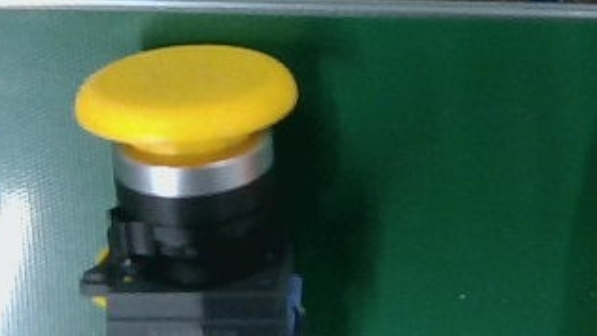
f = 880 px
The true width of the yellow button is 38mm.
From where the picture was taken, the yellow button is about 150mm away.
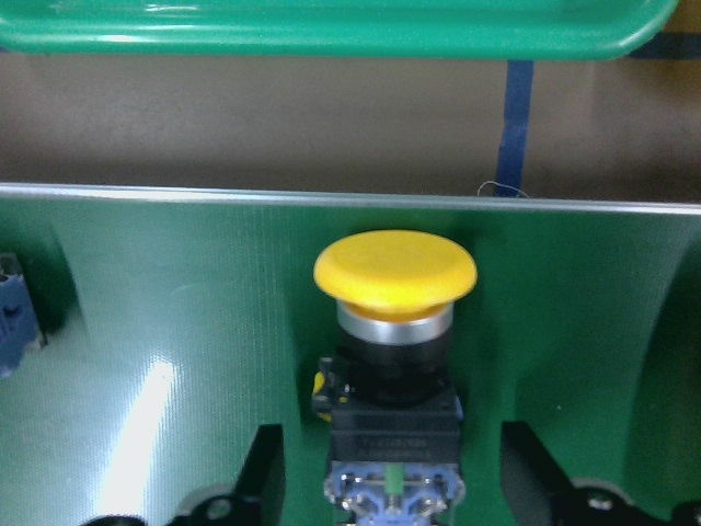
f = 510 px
From where the picture was taken, the yellow button at (395, 274) is about 130mm away.
